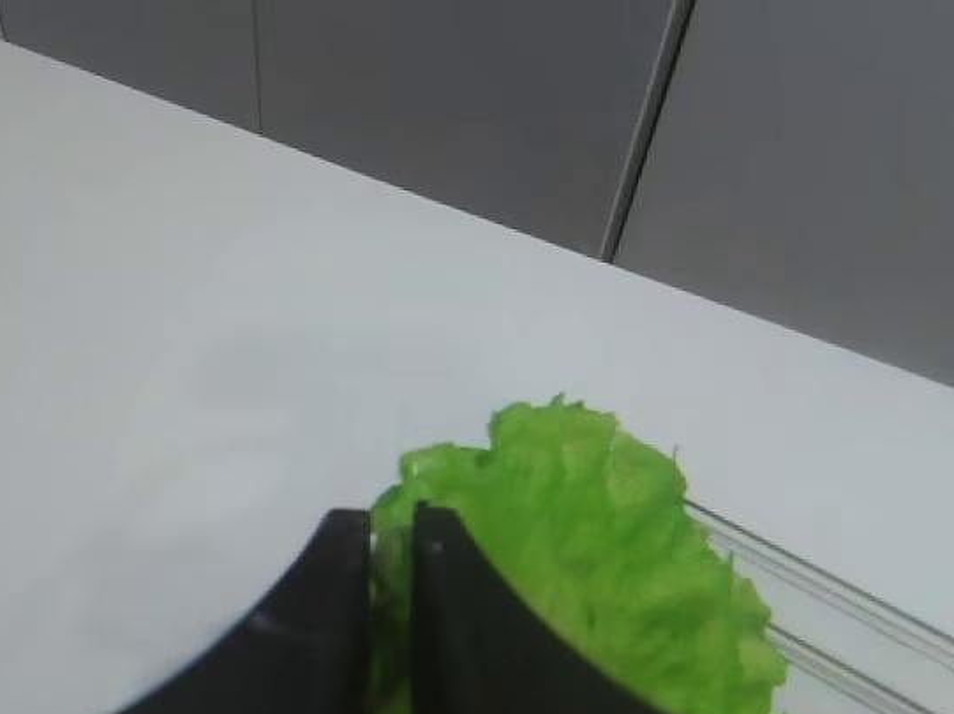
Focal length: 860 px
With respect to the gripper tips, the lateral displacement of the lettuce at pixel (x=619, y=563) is 0.040m right.
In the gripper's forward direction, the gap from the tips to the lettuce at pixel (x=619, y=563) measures 0.024m.
